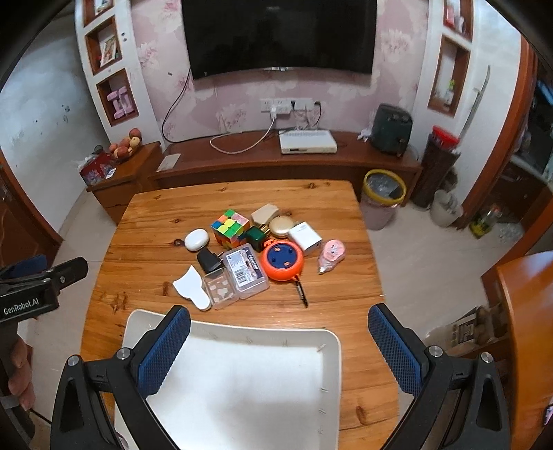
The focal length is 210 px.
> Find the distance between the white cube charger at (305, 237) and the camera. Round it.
40 cm
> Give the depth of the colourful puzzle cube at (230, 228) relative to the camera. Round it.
39 cm
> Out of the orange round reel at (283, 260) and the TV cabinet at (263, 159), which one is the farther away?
The TV cabinet
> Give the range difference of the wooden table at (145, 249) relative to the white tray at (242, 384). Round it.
15 cm
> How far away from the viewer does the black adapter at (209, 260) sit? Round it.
38 cm
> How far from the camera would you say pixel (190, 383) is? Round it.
27 cm
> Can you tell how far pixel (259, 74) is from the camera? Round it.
97 cm
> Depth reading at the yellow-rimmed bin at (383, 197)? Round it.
108 cm
